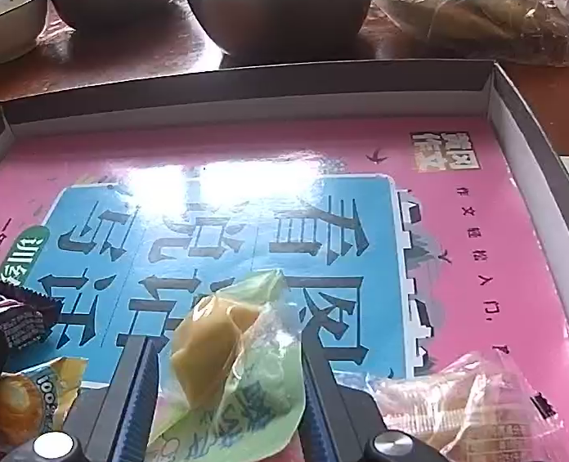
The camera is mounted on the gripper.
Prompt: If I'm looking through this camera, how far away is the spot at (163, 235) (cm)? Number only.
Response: 21.4

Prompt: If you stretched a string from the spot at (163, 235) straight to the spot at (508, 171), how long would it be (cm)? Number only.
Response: 16.1

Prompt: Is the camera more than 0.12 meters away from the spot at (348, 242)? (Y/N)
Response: Y

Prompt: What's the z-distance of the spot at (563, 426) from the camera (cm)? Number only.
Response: 12.6

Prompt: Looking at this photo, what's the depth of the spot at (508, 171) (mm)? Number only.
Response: 219

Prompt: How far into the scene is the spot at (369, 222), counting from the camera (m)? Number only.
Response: 0.208

